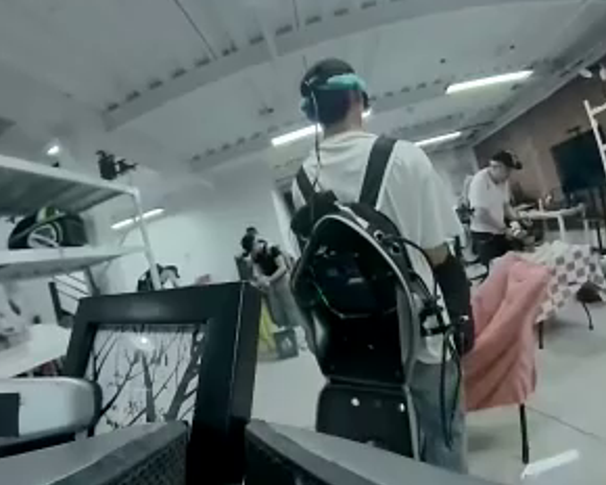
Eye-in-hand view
Tell me by how much the point at (90, 67) is farther from the camera than the point at (90, 1). Give it in m.
Answer:
0.56 m.
Tell me by how much the point at (187, 111) is farther from the camera than the point at (245, 5). Give it in m.
Answer:
1.27 m.
Tell me by how much the point at (149, 1) is farther from the camera than the point at (19, 358). Give it in m.
Answer:
0.80 m.
Camera-to-point at (36, 360) range? Give it in m.
Answer:
0.87 m.
Estimate, in the real 3D scene, the distance from the point at (90, 67) to the point at (149, 1). Give it in m.
Answer:
0.78 m.
